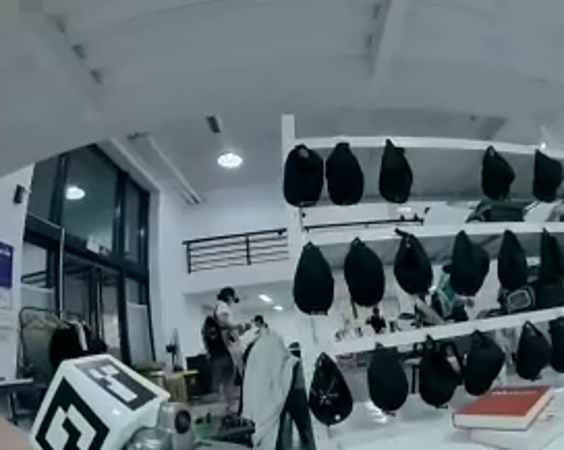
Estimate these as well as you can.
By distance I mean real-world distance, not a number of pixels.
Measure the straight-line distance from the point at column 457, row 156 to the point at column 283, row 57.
Looks like 4.7 feet.
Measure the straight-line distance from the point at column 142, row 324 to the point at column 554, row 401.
Looks like 21.8 feet.
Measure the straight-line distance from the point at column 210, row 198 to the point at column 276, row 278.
Looks like 8.3 feet.
